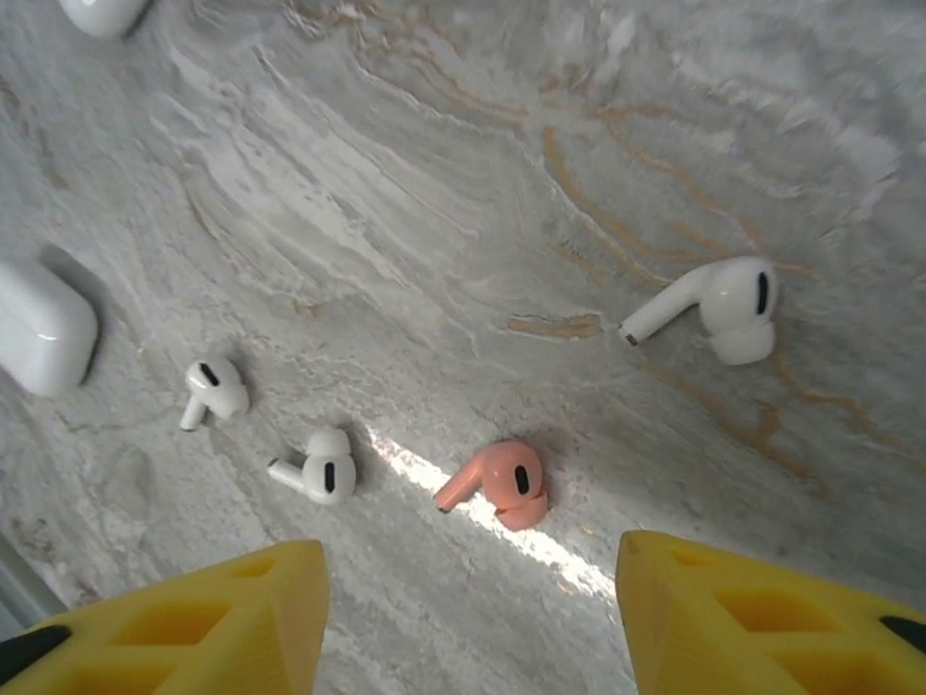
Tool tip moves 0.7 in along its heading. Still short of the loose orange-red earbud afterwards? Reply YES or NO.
YES
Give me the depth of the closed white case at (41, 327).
8.3 in
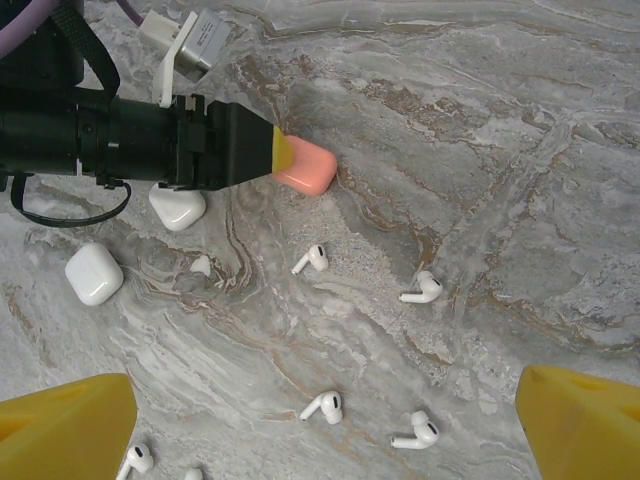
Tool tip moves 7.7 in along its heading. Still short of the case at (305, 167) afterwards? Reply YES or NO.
YES
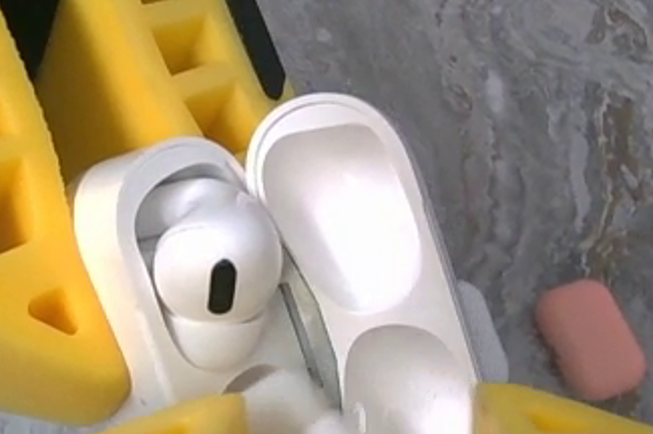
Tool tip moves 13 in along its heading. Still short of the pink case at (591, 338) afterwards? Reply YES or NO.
NO
